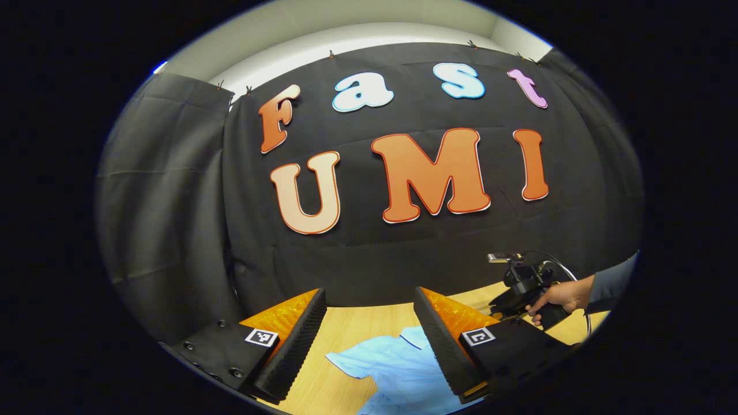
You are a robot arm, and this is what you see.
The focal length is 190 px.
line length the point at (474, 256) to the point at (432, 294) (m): 0.593
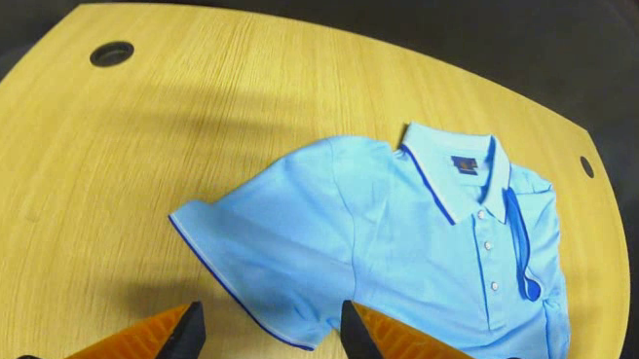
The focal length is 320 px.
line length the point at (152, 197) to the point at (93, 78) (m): 0.198
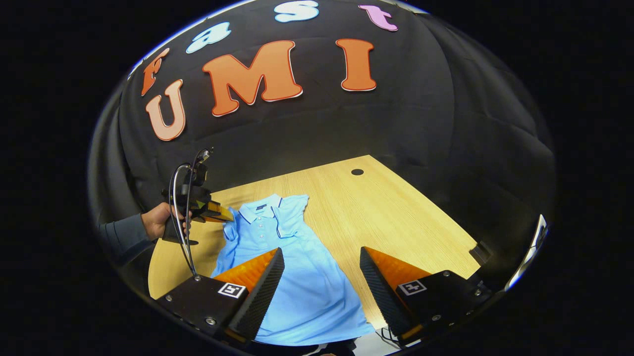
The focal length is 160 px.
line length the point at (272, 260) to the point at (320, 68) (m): 0.634
